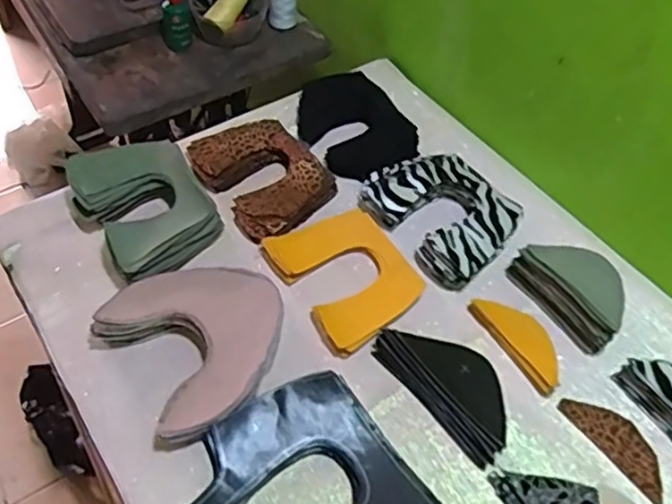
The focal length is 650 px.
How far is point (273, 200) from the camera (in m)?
0.797
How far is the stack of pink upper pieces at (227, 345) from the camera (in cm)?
65.5
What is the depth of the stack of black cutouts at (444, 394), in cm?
62.7
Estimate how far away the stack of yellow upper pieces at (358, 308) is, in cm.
71.8
